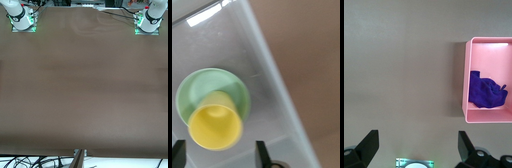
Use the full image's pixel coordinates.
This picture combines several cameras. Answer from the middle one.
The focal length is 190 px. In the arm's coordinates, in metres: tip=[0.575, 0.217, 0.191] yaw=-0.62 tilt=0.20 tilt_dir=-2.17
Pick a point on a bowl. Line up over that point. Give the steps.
Bowl: pixel (207, 83)
Spot straight below the gripper: (225, 82)
Gap right in the picture ≈ -0.035 m
Gap up in the picture ≈ -0.003 m
Picture right, in the arm's axes = (cos(yaw), sin(yaw)) = (cos(-0.62), sin(-0.62)) = (0.814, -0.581)
Picture up, in the arm's axes = (-sin(yaw), cos(yaw)) = (0.581, 0.814)
Move = gap right × picture right + gap up × picture up = -0.035 × (0.814, -0.581) + (-0.003) × (0.581, 0.814) = (-0.030, 0.018) m
New position = tip + move = (0.575, 0.217) + (-0.030, 0.018) = (0.545, 0.235) m
Distance to move = √((-0.030)² + 0.018²) = 0.035 m
Lined up to begin with (within 0.02 m)? 0.035 ≥ 0.02, so no
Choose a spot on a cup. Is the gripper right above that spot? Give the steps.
Cup: pixel (215, 126)
Spot straight below the gripper: (225, 82)
Gap right in the picture ≈ -0.019 m
Gap up in the picture ≈ -0.060 m
Picture right, in the arm's axes = (cos(yaw), sin(yaw)) = (cos(-0.62), sin(-0.62)) = (0.814, -0.581)
Picture up, in the arm's axes = (-sin(yaw), cos(yaw)) = (0.581, 0.814)
Move = gap right × picture right + gap up × picture up = -0.019 × (0.814, -0.581) + (-0.060) × (0.581, 0.814) = (-0.050, -0.038) m
New position = tip + move = (0.575, 0.217) + (-0.050, -0.038) = (0.525, 0.179) m
Distance to move = √((-0.050)² + (-0.038)²) = 0.063 m
Lined up (within 0.02 m)? 0.063 ≥ 0.02, so no
